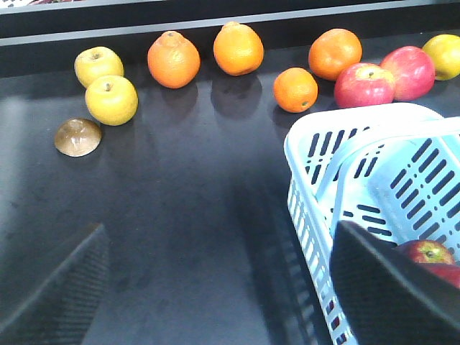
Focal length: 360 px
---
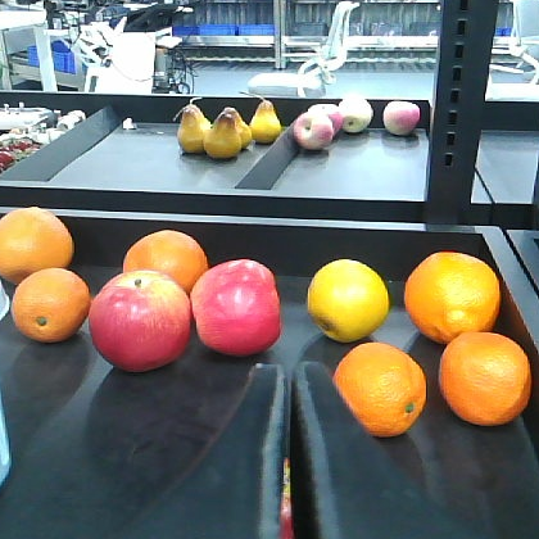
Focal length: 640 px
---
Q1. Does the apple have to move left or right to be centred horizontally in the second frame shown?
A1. right

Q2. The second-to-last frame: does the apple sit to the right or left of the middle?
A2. right

